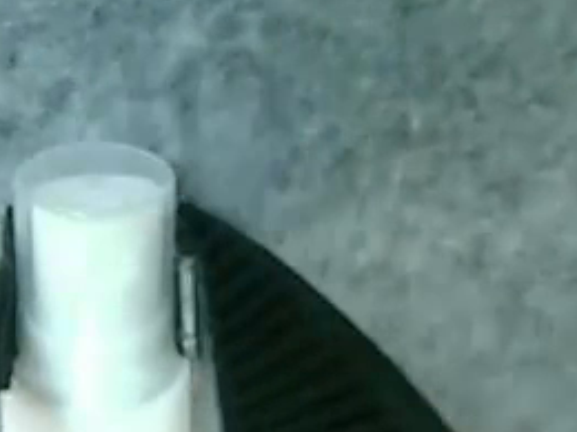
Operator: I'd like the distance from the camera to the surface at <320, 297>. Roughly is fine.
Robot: 5in.
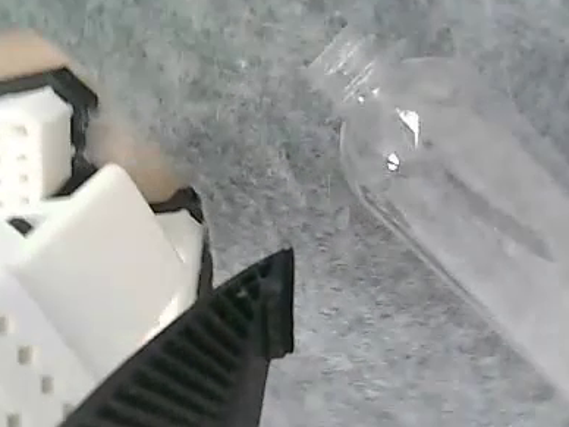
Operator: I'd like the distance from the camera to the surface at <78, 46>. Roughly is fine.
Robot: 8in.
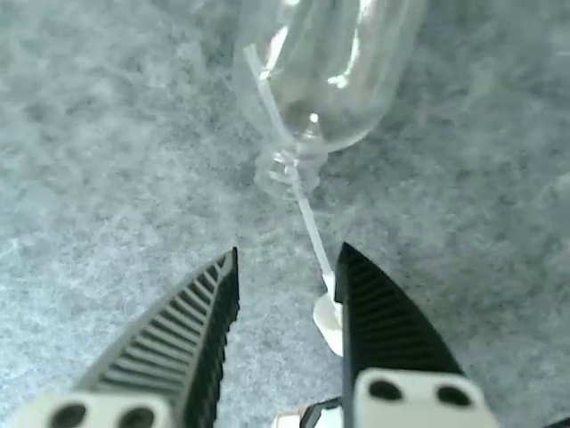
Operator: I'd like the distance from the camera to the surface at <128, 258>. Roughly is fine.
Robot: 6in.
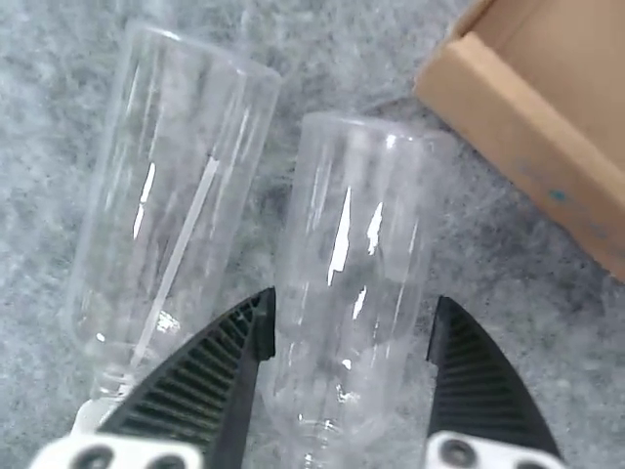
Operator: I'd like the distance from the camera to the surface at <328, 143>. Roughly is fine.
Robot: 6in.
